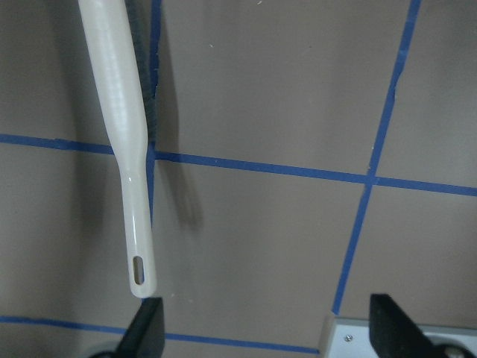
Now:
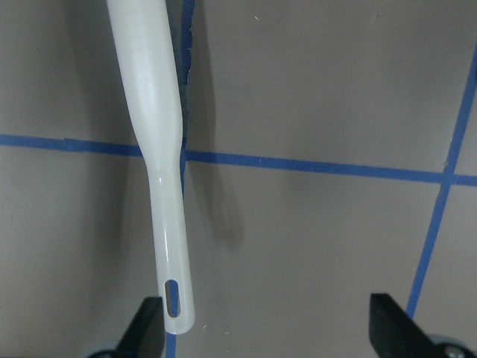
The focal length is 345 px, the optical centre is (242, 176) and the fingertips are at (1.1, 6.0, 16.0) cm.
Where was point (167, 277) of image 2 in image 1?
[134, 254]
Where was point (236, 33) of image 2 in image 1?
[195, 57]
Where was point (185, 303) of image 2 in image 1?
[148, 274]
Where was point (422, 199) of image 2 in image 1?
[349, 196]
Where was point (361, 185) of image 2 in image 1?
[298, 183]
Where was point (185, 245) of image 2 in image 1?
[149, 229]
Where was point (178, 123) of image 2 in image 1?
[144, 133]
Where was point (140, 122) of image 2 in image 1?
[113, 132]
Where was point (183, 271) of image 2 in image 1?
[147, 249]
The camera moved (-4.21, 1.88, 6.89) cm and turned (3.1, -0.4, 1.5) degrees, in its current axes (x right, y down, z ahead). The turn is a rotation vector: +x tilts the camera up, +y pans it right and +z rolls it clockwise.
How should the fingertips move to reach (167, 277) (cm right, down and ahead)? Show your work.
In image 1: (134, 254)
Lens distortion: small
Corrected for the turn = (134, 254) rotated by (-3.1, 0.4, -1.5) degrees = (137, 277)
Disparity in x = 137 - 167 = -30 px
Pixels from centre = 137 - 242 = -105 px
Depth = (focal length * move right - pixels from centre * move ahead) / disparity = (345 * (-4.21) - (-105) * 6.89) / (-30) = (-1452.45 - (-723.45)) / (-30) = -729 / (-30) = 24.3 cm
Right of the camera = (x - centre x) * depth / focal length = (167 - 242) * 24.3 / 345 = -5.3 cm
Down from the camera = (y - centre y) * depth / focal length = (277 - 176) * 24.3 / 345 = 7.1 cm
From the fingertips = (right, down, depth) - fingertips = (-5.3, 7.1, 24.3) - (1.1, 6.0, 16.0) = (-6.4, 1.1, 8.3) cm
Between the fingers? no
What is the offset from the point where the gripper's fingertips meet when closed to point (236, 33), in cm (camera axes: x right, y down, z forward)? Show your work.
In image 1: (195, 57)
Lens distortion: small
Corrected for the turn = (195, 57) rotated by (-3.1, 0.4, -1.5) degrees = (195, 79)
Disparity in y = 79 - 33 = 46 px
Pixels from centre = 79 - 176 = -97 px
Depth = (focal length * move down - pixels from centre * move ahead) / disparity = (345 * 1.88 - (-97) * 6.89) / 46 = (648.6 - (-668.33)) / 46 = 1316.93 / 46 = 28.6 cm
Right of the camera = (x - centre x) * depth / focal length = (236 - 242) * 28.6 / 345 = -0.5 cm
Down from the camera = (y - centre y) * depth / focal length = (33 - 176) * 28.6 / 345 = -11.9 cm
From the fingertips = (right, down, depth) - fingertips = (-0.5, -11.9, 28.6) - (1.1, 6.0, 16.0) = (-1.6, -17.9, 12.6) cm
Between the fingers? no
